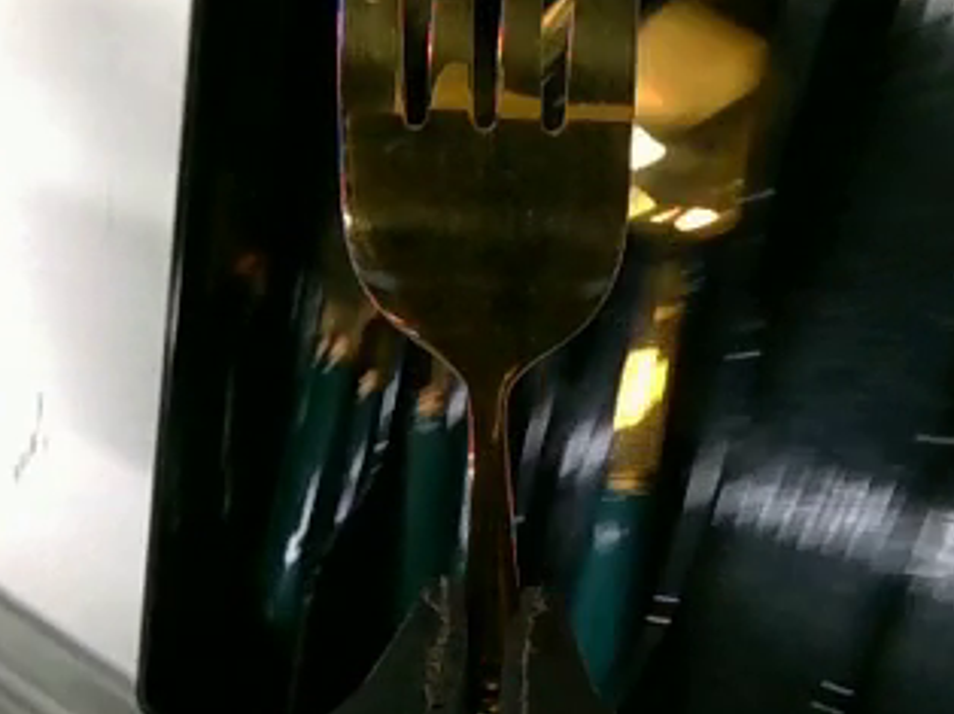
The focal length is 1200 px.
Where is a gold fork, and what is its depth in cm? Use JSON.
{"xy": [487, 229], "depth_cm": 12.0}
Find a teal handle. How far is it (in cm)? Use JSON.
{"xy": [311, 472], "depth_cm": 31.0}
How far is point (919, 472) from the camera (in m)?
0.239
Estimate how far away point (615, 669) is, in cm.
27.6
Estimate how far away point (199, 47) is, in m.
0.253
